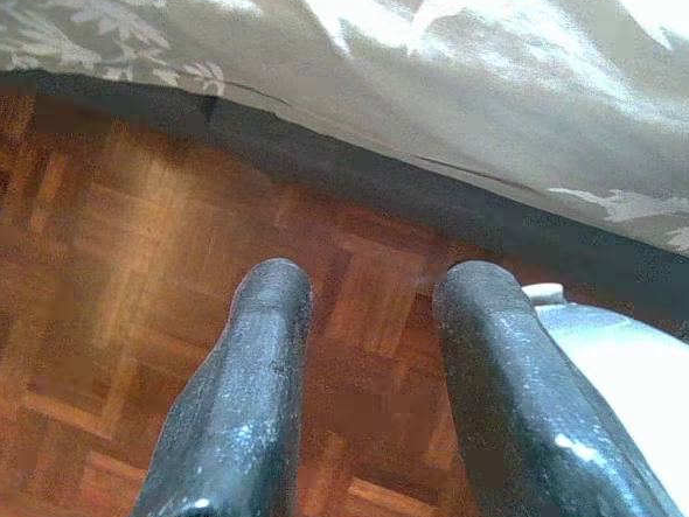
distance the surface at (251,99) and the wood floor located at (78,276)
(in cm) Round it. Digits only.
51
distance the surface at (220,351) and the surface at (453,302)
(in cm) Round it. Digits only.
5
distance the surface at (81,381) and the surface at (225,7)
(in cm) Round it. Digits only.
66
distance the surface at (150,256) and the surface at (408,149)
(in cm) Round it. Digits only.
49
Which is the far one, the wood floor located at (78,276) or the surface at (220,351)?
wood floor located at (78,276)
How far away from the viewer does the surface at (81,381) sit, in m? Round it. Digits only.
0.70
